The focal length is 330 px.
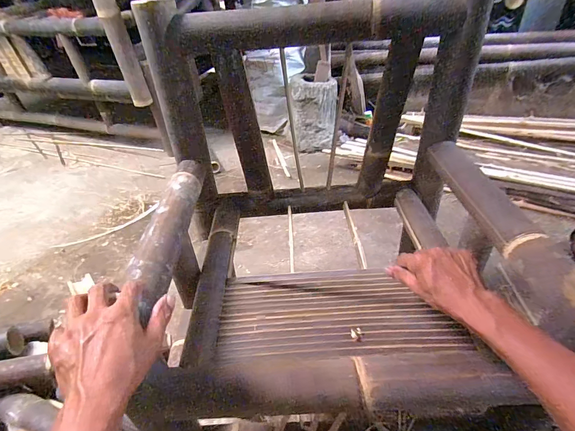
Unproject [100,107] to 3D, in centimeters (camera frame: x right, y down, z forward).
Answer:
(-98.7, -56.8, 174.7)

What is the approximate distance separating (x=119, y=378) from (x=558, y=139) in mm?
1780

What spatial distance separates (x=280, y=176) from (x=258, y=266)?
21.92 inches

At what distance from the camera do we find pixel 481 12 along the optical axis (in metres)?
0.576

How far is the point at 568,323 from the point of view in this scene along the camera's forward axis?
0.381 meters

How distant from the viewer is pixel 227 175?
1571mm

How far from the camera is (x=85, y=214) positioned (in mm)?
1423

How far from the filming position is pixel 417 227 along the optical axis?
72.1 cm

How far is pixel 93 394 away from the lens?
29.9cm

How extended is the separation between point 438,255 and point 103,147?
1.986 m

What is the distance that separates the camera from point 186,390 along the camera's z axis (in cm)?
58.2

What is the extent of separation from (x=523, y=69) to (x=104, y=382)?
6.517ft

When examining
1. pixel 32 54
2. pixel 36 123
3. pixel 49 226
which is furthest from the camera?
pixel 36 123

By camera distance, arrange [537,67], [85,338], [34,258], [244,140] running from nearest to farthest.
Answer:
[85,338] < [244,140] < [34,258] < [537,67]

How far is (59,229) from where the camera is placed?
134.7 cm

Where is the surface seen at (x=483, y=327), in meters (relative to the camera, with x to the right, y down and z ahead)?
(0.230, 0.132, 0.389)

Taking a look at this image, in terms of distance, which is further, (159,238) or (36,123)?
(36,123)

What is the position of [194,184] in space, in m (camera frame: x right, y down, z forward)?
(-0.189, -0.062, 0.672)

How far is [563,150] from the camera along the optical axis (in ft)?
4.567

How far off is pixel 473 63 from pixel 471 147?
111.6cm

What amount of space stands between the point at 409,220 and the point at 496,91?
4.074 feet

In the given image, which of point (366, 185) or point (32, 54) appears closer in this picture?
point (366, 185)

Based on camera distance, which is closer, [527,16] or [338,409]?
[338,409]
